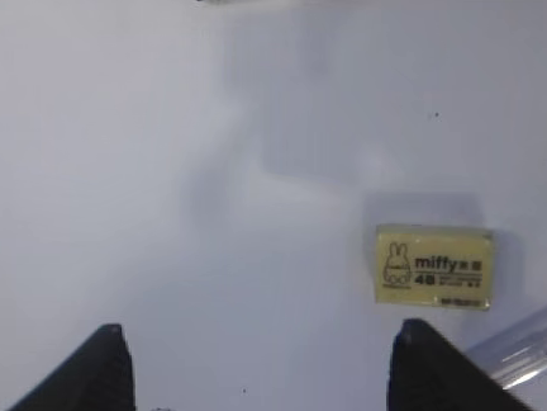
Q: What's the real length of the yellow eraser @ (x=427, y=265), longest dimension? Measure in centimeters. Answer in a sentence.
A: The estimate for the length of the yellow eraser @ (x=427, y=265) is 3.2 cm.
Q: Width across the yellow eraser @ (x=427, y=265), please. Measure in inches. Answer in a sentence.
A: Width-wise, the yellow eraser @ (x=427, y=265) comes in at 0.9 in.
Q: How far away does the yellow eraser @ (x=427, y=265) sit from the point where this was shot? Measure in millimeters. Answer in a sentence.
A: The yellow eraser @ (x=427, y=265) is at a depth of 177 mm.
